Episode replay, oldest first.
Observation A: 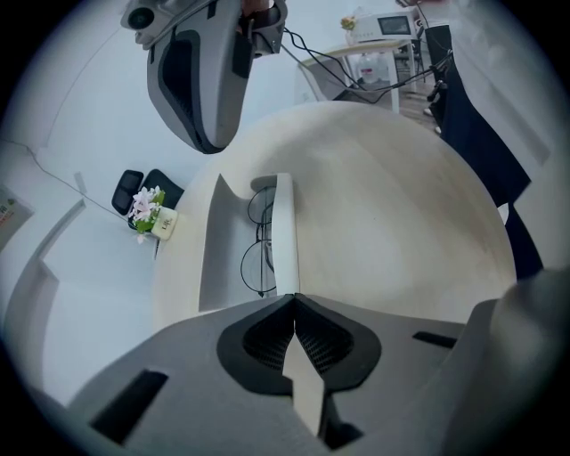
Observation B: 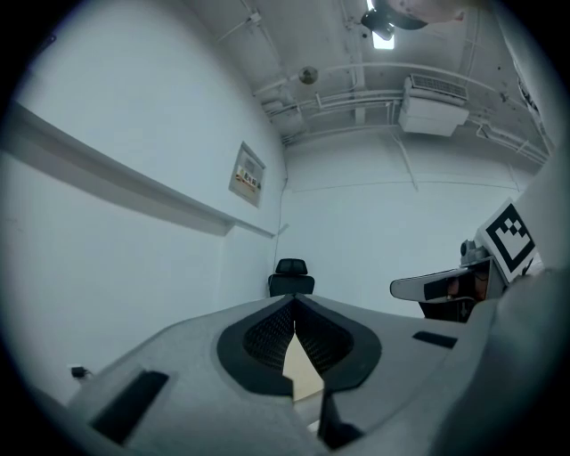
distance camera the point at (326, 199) about 66.7 inches
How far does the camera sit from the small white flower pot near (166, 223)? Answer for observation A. about 16.1 inches
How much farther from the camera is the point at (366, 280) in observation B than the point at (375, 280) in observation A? 46.0 inches
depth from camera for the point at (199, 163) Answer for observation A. about 39.3 inches
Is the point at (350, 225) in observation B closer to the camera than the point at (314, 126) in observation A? no
